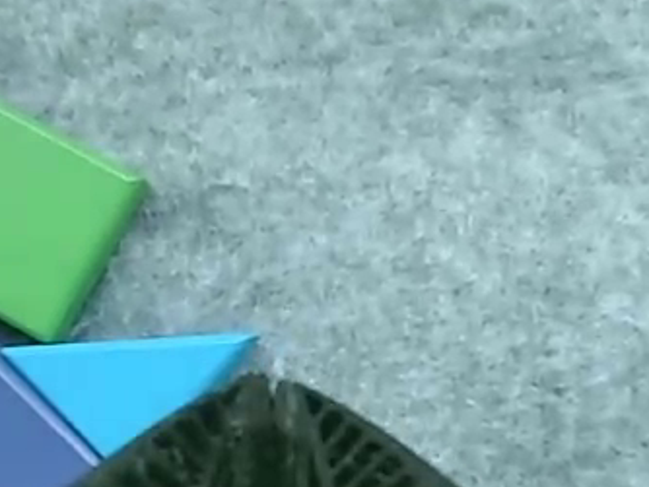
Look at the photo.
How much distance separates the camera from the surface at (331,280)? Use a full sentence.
From the lens, the surface at (331,280) is about 165 millimetres away.
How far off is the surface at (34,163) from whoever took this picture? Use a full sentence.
Relative to the camera, the surface at (34,163) sits at a depth of 162 millimetres.
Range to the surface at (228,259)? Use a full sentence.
The surface at (228,259) has a depth from the camera of 167 millimetres.
